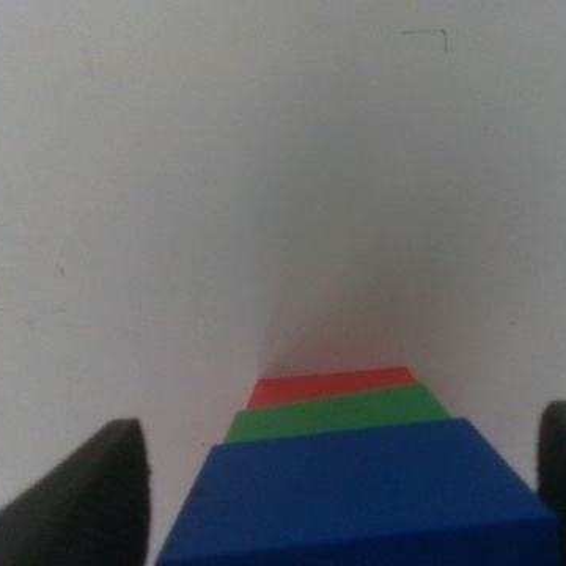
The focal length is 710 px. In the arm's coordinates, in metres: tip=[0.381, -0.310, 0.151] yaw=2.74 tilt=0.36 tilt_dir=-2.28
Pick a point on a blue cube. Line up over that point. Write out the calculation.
Blue cube: at (352, 500)
Going straight down, the gripper lands at: (353, 468)
Error right in the picture ≈ -0.001 m
Error up in the picture ≈ -0.004 m
Picture right, in the arm's axes = (cos(yaw), sin(yaw)) = (cos(2.74), sin(2.74)) = (-0.920, 0.391)
Picture up, in the arm's axes = (-sin(yaw), cos(yaw)) = (-0.391, -0.920)
Move = error right × picture right + error up × picture up = -0.001 × (-0.920, 0.391) + (-0.004) × (-0.391, -0.920) = (0.002, 0.003) m
Target = tip + move = (0.381, -0.310) + (0.002, 0.003) = (0.383, -0.307) m
Length of the move = √(0.002² + 0.003²) = 0.004 m
Lined up before the move (within 0.02 m)? 0.004 < 0.02, so yes
